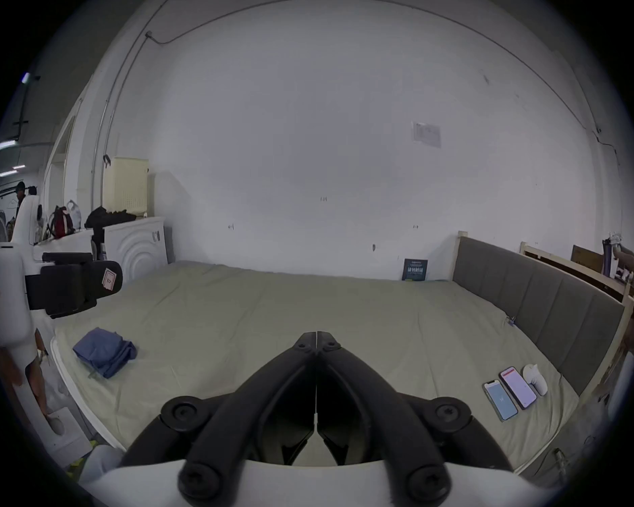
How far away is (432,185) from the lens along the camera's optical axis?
1.065 meters

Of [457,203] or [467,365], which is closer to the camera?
[467,365]

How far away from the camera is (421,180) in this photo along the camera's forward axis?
106.7 cm

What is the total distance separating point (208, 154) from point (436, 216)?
5.520 feet

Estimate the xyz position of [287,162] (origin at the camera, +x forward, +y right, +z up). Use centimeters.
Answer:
(113.0, -18.7, 58.5)

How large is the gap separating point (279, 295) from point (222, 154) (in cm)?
107.3

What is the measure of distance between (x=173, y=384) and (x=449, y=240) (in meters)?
1.575

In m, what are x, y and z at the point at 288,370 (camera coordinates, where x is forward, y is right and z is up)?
(0.072, -0.012, -0.050)

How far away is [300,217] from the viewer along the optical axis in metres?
1.202

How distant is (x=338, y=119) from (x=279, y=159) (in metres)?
0.468

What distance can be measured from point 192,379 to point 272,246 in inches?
38.66

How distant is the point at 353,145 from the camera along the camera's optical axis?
3.500 ft

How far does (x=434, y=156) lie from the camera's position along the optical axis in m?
1.015

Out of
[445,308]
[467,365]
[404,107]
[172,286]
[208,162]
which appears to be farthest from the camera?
[208,162]

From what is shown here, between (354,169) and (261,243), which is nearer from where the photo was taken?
(354,169)

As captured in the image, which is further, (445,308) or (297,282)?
(297,282)

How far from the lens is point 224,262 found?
1325 mm

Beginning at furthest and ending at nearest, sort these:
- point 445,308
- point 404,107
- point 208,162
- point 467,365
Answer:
point 208,162 → point 404,107 → point 445,308 → point 467,365

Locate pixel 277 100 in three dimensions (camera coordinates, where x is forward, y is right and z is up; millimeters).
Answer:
(1022, -271, 1052)

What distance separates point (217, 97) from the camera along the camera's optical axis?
3.371 ft

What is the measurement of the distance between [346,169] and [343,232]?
0.399 m

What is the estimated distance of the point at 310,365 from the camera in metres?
0.081

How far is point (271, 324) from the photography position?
0.633 metres
